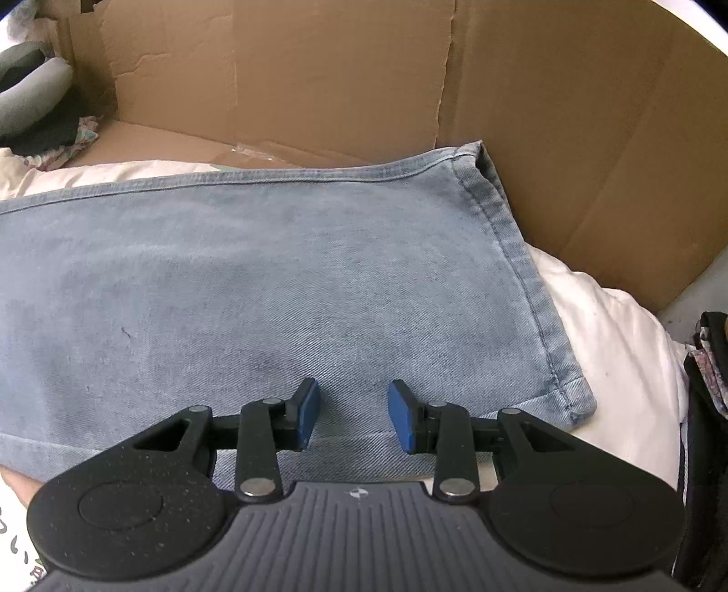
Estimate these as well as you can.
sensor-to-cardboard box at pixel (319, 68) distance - 21.0 centimeters.
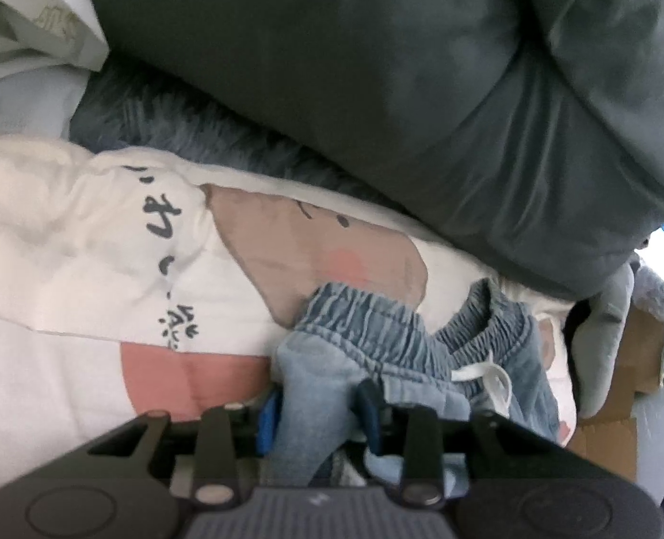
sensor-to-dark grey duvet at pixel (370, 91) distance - 18.9 centimeters.
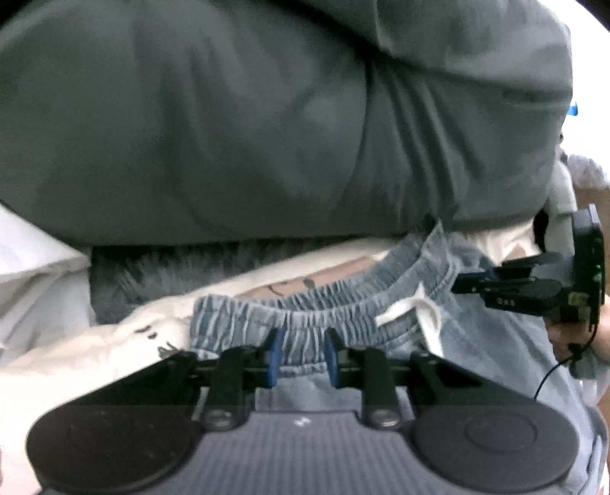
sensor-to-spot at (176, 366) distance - 8.7 centimeters.
